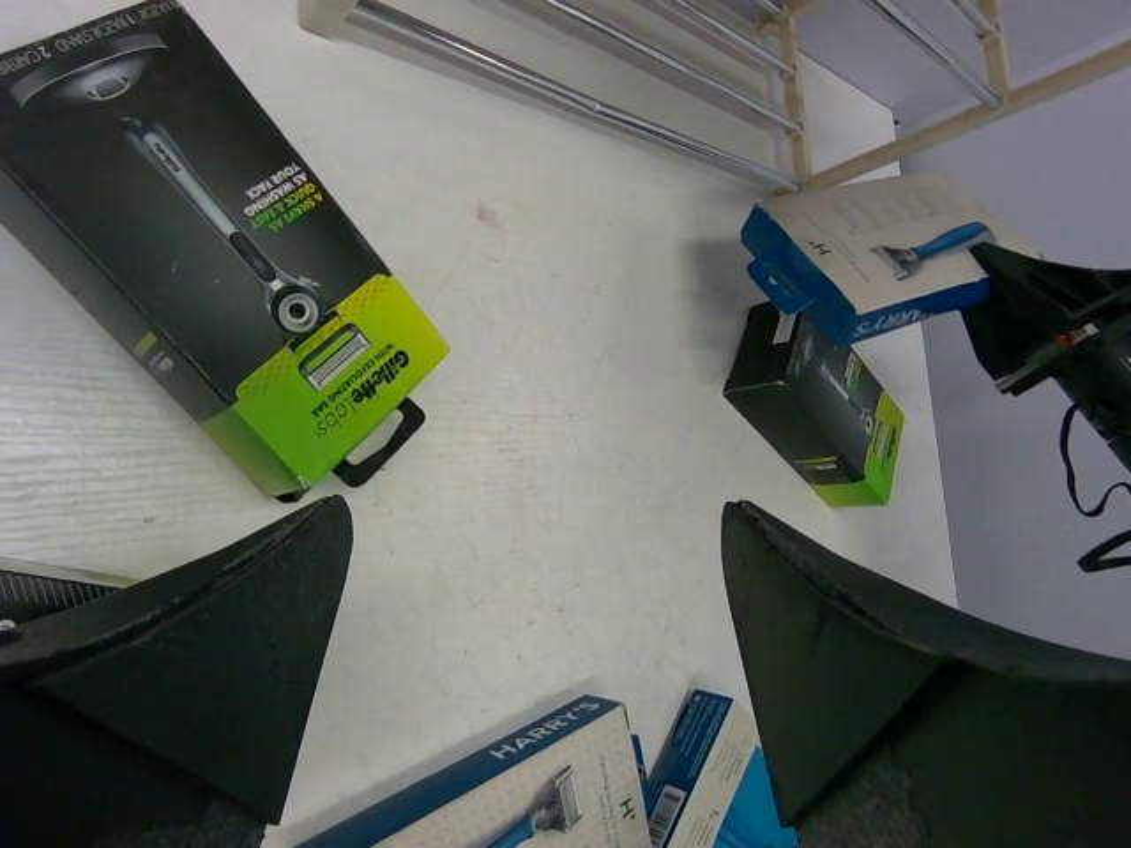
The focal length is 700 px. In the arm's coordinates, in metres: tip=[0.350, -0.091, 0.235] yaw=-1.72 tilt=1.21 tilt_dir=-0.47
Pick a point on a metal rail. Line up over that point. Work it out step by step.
Metal rail: pixel (456, 45)
Where the gripper would land: (248, 544)
Error right in the image ≈ 0.079 m
Error up in the image ≈ 0.291 m
Image right, in the arm's axes = (cos(yaw), sin(yaw)) = (cos(-1.72), sin(-1.72)) = (-0.149, -0.989)
Image up, in the arm's axes = (-sin(yaw), cos(yaw)) = (0.989, -0.149)
Move = error right · image right + error up · image up = 0.079 · (-0.149, -0.989) + 0.291 · (0.989, -0.149) = (0.276, -0.121) m
New position = tip + move = (0.350, -0.091) + (0.276, -0.121) = (0.626, -0.212) m
Length of the move = √(0.276² + (-0.121)²) = 0.301 m
Lined up to begin with (within 0.02 m)? 0.301 ≥ 0.02, so no
